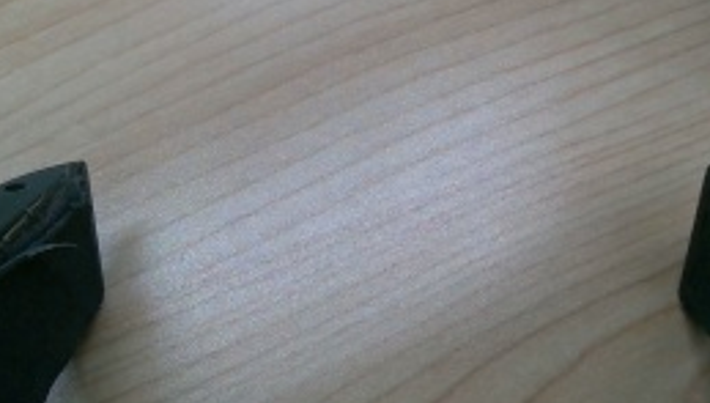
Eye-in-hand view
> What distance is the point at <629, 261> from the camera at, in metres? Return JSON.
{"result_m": 0.100}
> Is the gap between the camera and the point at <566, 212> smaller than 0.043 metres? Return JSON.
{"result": false}
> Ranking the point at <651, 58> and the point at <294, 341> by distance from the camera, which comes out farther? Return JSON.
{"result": "point at <651, 58>"}
